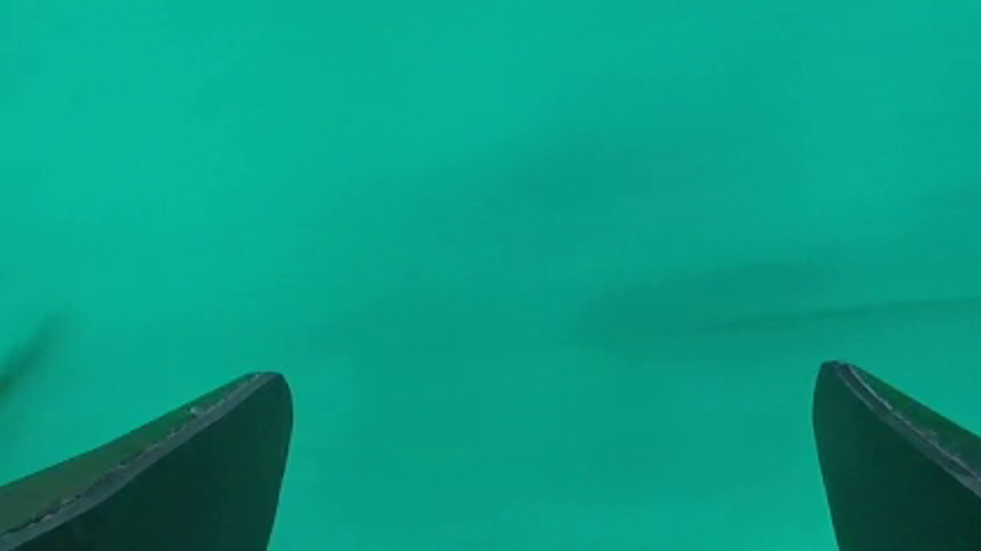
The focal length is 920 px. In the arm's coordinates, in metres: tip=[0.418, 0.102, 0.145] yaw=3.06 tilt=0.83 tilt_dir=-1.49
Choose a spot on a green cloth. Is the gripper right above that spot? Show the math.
Green cloth: at (547, 175)
Where the gripper would land: (634, 312)
Gap right in the picture ≈ -0.024 m
Gap up in the picture ≈ 0.039 m
Picture right, in the arm's axes = (cos(yaw), sin(yaw)) = (cos(3.06), sin(3.06)) = (-0.997, 0.082)
Picture up, in the arm's axes = (-sin(yaw), cos(yaw)) = (-0.082, -0.997)
Move = gap right · picture right + gap up · picture up = -0.024 · (-0.997, 0.082) + 0.039 · (-0.082, -0.997) = (0.021, -0.041) m
Target = tip + move = (0.418, 0.102) + (0.021, -0.041) = (0.439, 0.061) m
Distance to move = √(0.021² + (-0.041)²) = 0.046 m
Lined up (within 0.02 m)? 0.046 ≥ 0.02, so no
